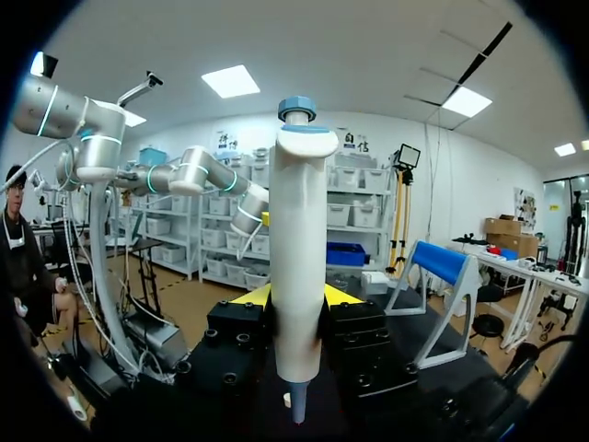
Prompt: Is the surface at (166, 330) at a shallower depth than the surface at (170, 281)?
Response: yes

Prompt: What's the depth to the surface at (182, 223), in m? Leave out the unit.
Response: 2.93

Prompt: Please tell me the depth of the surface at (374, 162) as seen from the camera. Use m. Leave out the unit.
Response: 2.49

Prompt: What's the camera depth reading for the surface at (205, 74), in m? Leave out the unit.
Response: 1.66

